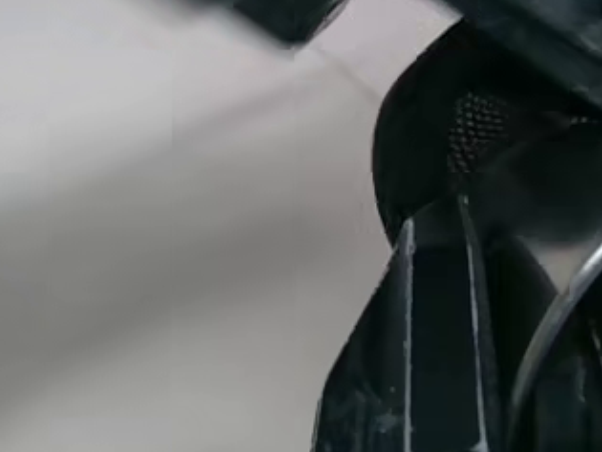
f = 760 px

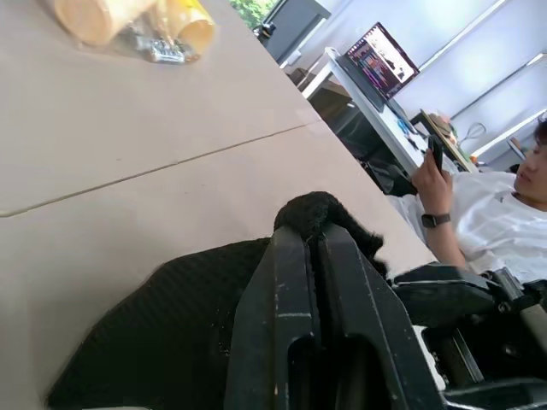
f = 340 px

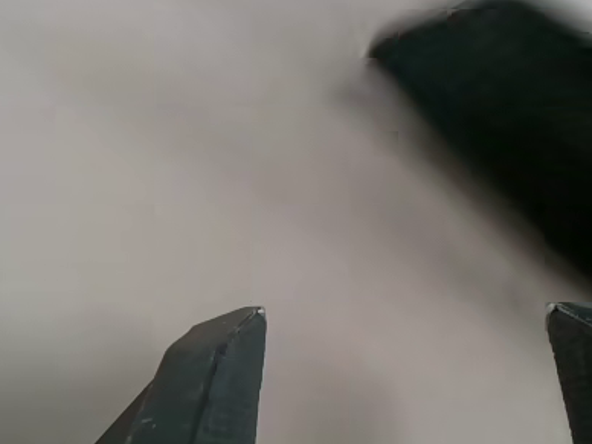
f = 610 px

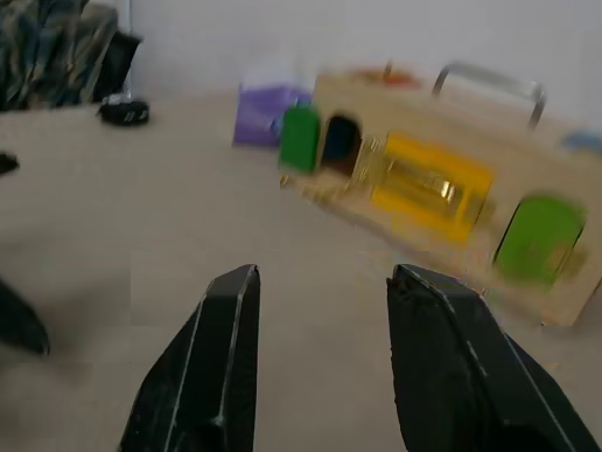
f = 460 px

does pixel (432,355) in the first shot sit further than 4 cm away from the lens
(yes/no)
yes
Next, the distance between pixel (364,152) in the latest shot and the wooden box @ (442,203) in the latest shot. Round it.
around 9 cm
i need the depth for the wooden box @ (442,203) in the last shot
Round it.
around 41 cm
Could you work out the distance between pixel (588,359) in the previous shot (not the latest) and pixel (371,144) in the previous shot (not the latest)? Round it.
around 12 cm
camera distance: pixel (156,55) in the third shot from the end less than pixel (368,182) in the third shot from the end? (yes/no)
yes
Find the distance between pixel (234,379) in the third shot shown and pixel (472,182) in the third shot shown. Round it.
around 13 cm
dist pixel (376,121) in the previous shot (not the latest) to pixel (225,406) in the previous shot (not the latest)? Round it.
around 14 cm
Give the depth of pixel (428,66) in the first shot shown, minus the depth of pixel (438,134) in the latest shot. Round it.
-30 cm
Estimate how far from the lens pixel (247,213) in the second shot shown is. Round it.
around 31 cm
